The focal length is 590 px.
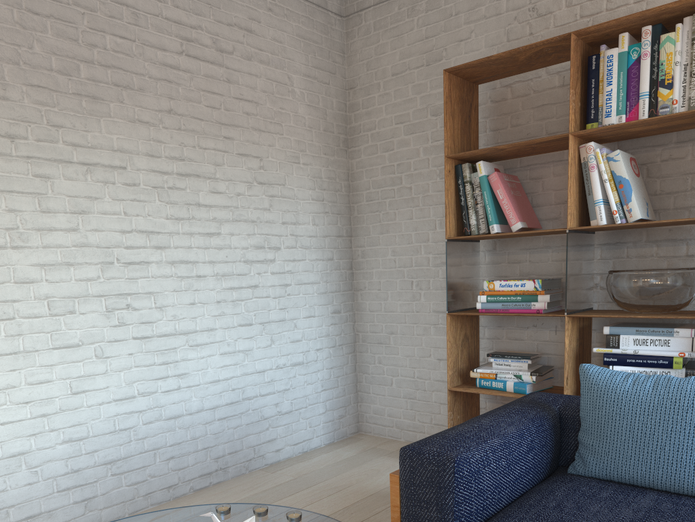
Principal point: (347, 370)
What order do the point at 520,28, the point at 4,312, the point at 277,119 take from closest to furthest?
the point at 4,312
the point at 520,28
the point at 277,119

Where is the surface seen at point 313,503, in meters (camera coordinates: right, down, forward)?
(-0.18, 0.68, 3.07)

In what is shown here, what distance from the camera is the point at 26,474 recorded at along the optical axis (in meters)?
2.61

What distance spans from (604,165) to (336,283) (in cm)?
187

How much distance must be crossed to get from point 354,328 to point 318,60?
68.7 inches

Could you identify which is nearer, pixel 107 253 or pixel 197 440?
pixel 107 253

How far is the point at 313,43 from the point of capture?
12.2 feet

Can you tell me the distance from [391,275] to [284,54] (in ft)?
4.87

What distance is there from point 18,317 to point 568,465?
236 centimetres

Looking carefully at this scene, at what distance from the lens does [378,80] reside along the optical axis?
3.80 m

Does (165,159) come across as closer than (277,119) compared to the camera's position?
Yes

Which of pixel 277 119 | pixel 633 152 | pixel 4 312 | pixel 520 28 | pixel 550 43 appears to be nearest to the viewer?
pixel 4 312

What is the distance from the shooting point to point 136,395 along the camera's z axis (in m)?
2.98

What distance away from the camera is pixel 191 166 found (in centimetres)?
312

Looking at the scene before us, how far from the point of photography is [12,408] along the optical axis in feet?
8.36

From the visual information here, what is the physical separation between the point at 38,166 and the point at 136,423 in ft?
4.12

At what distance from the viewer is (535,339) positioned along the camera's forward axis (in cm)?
338

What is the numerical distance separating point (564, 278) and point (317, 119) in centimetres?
185

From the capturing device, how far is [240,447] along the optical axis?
352 centimetres

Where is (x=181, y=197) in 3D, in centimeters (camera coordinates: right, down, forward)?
(-87, -91, 309)

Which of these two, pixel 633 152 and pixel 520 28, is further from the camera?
pixel 520 28

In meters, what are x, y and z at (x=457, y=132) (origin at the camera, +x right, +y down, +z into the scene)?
(0.59, -1.28, 3.18)

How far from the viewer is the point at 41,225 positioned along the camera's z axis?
258cm
